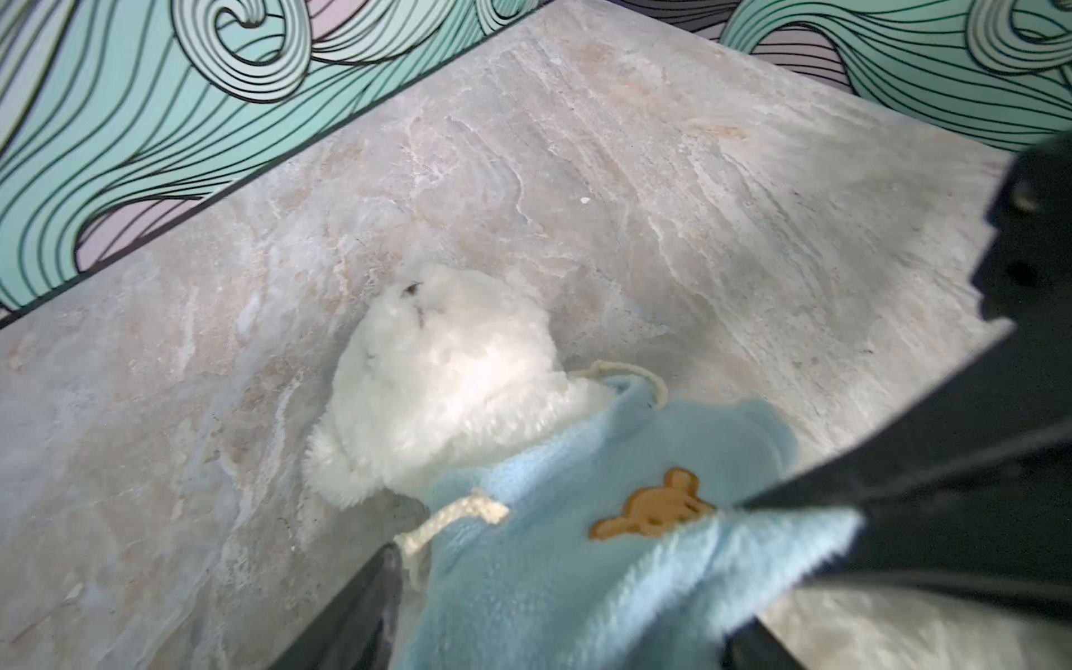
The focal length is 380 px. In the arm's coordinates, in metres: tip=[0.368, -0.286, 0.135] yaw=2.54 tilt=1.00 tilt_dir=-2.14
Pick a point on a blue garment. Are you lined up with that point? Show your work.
Blue garment: pixel (522, 592)
Spot straight below the gripper: (534, 573)
Gap right in the image ~ 0.000 m
Gap up in the image ~ -0.006 m
Image right, in the arm's axes = (cos(yaw), sin(yaw)) = (cos(2.54), sin(2.54)) = (-0.824, 0.566)
Image up, in the arm's axes = (-sin(yaw), cos(yaw)) = (-0.566, -0.824)
Move = gap right * image right + gap up * image up = 0.000 * (-0.824, 0.566) + (-0.006) * (-0.566, -0.824) = (0.003, 0.005) m
New position = tip + move = (0.368, -0.286) + (0.003, 0.005) = (0.371, -0.281) m
Length of the move = sqrt(0.003**2 + 0.005**2) = 0.006 m
Lined up (within 0.02 m)? 0.006 < 0.02, so yes
